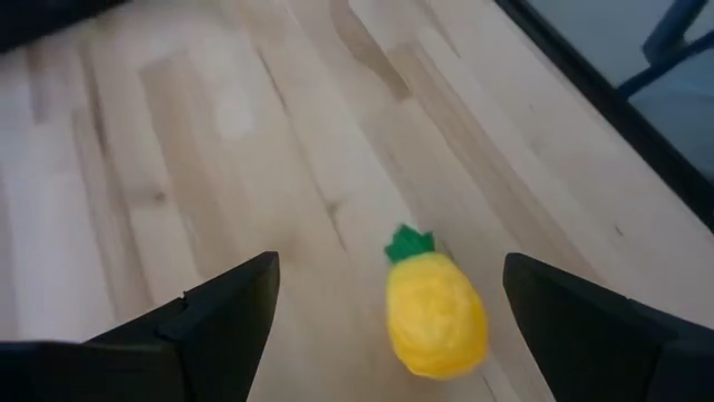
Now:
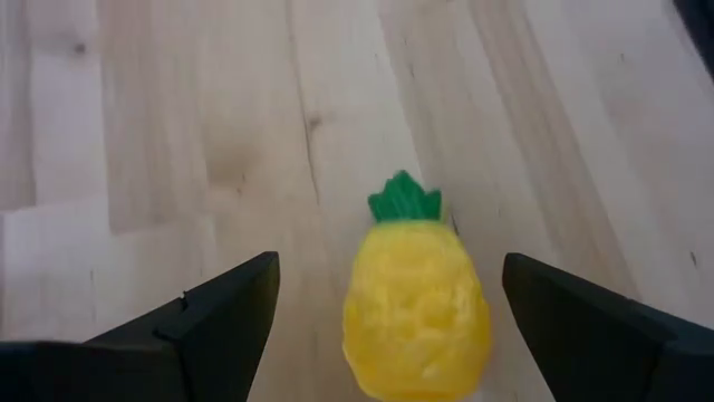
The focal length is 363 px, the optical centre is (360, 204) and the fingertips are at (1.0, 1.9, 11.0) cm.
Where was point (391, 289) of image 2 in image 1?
[413, 303]
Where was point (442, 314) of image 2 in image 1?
[447, 307]
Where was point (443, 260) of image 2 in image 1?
[443, 275]
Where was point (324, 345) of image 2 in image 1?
[378, 359]
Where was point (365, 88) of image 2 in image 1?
[362, 175]
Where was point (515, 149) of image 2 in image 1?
[478, 190]
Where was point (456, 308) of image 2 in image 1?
[456, 301]
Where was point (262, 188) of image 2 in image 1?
[307, 258]
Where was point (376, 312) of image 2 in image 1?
[407, 318]
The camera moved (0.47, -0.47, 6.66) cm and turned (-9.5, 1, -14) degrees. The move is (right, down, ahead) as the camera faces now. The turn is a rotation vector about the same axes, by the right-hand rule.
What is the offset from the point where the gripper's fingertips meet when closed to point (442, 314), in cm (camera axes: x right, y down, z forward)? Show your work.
Match in image 1: (447, 307)
Lens distortion: small
Corrected for the turn = (447, 307) rotated by (9.5, -1, 14) degrees = (418, 261)
Disparity in y = 261 - 314 = -53 px
Pixels from centre = 261 - 204 = 57 px
Depth = (focal length * move down - pixels from centre * move ahead) / disparity = (363 * (-0.47) - 57 * 6.66) / (-53) = (-170.61 - 379.62) / (-53) = -550.23 / (-53) = 10.4 cm
Right of the camera = (x - centre x) * depth / focal length = (442 - 360) * 10.4 / 363 = 2.3 cm
Down from the camera = (y - centre y) * depth / focal length = (314 - 204) * 10.4 / 363 = 3.2 cm
Offset = (right, down, depth) - fingertips = (2.3, 3.2, 10.4) - (1.0, 1.9, 11.0) = (1.3, 1.3, -0.6) cm
Between the fingers? maybe
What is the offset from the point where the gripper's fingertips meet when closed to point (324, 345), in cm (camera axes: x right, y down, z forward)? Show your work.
Match in image 1: (378, 359)
Lens distortion: small
Corrected for the turn = (378, 359) rotated by (9.5, -1, 14) degrees = (342, 292)
Disparity in y = 292 - 345 = -53 px
Pixels from centre = 292 - 204 = 88 px
Depth = (focal length * move down - pixels from centre * move ahead) / disparity = (363 * (-0.47) - 88 * 6.66) / (-53) = (-170.61 - 586.08) / (-53) = -756.69 / (-53) = 14.3 cm
Right of the camera = (x - centre x) * depth / focal length = (324 - 360) * 14.3 / 363 = -1.4 cm
Down from the camera = (y - centre y) * depth / focal length = (345 - 204) * 14.3 / 363 = 5.6 cm
Offset = (right, down, depth) - fingertips = (-1.4, 5.6, 14.3) - (1.0, 1.9, 11.0) = (-2.4, 3.7, 3.3) cm
Between the fingers? no
